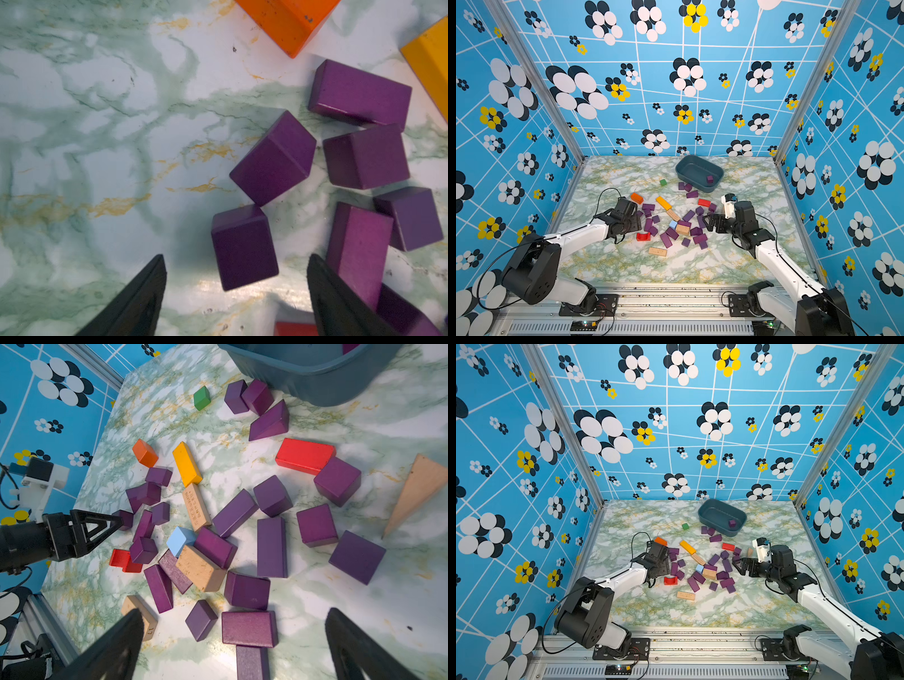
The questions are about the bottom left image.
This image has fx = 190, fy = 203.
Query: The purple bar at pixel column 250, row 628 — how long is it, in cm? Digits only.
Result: 6
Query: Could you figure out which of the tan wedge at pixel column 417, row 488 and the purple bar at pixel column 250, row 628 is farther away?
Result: purple bar
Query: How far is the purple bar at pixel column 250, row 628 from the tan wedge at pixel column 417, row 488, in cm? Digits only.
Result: 18
